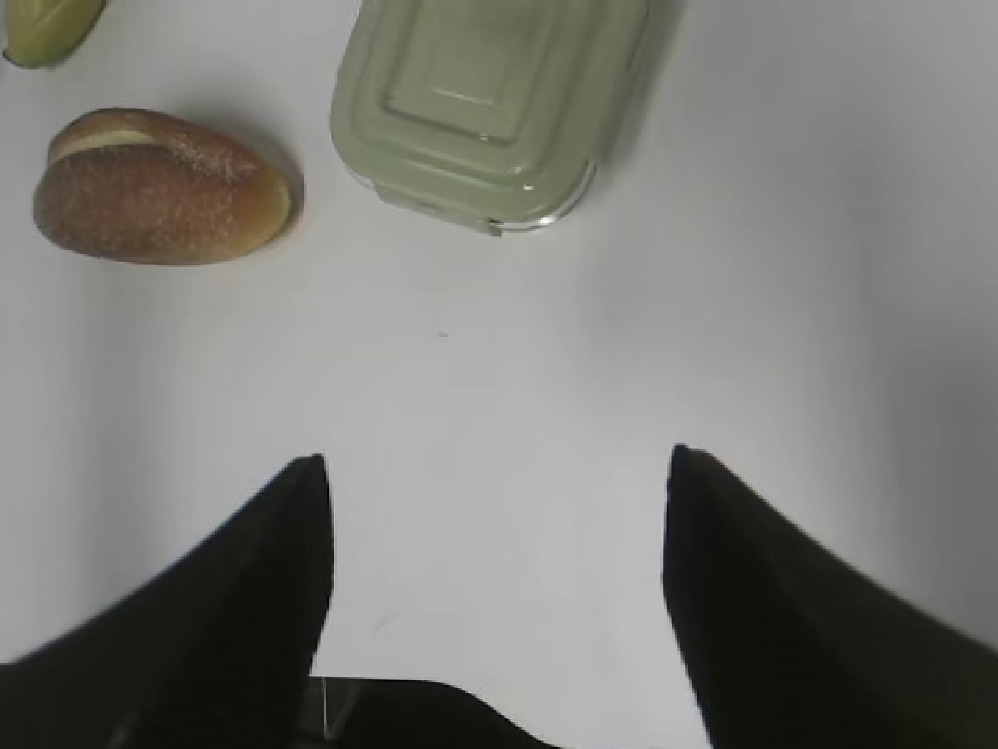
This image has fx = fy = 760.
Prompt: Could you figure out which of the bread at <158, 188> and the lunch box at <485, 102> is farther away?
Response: bread

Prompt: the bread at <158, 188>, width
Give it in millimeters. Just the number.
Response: 60

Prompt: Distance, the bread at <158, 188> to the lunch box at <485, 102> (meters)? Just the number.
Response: 0.136

